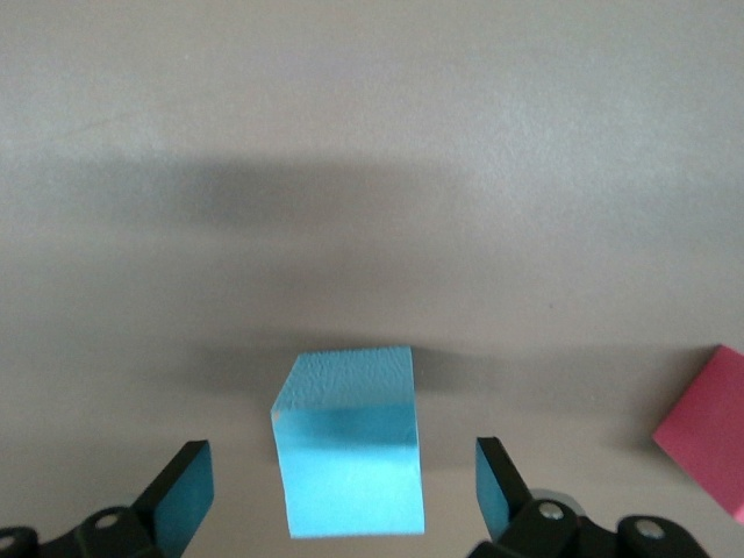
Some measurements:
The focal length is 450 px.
**Question:** Is a light blue block visible?
**Answer:** Yes.

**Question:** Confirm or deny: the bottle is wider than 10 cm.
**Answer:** Bottle not found.

